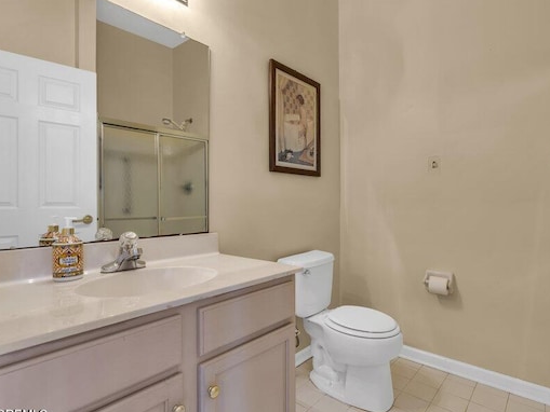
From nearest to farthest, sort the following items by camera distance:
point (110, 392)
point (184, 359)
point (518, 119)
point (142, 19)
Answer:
point (110, 392) → point (184, 359) → point (142, 19) → point (518, 119)

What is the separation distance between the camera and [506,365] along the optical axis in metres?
1.67

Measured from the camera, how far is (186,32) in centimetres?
139

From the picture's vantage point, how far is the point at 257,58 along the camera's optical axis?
1711mm

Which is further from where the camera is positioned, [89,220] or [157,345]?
[89,220]

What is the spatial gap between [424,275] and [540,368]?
2.34ft

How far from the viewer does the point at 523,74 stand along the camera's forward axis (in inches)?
62.6

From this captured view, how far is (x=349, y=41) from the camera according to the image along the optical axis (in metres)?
2.26

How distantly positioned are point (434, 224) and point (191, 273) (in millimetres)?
1520

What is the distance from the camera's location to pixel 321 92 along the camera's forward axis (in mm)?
2156

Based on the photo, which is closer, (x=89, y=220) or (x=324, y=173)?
(x=89, y=220)

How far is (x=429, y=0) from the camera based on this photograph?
6.19 ft

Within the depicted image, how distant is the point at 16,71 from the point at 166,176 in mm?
564

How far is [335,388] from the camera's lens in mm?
1684

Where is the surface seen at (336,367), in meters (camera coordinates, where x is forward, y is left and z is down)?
(1.69, -0.35, 0.90)

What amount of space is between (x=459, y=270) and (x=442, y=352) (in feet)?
1.78

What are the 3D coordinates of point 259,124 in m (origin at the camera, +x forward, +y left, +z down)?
(1.73, 0.08, -0.46)

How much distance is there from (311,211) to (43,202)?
4.78ft

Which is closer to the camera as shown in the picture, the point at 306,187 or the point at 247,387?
the point at 247,387

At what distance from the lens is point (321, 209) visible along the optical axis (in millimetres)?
2159

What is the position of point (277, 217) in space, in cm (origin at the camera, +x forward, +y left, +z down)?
(182, -2, 7)

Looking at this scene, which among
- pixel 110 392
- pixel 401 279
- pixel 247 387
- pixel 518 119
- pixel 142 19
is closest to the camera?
pixel 110 392

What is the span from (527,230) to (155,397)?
1.88m
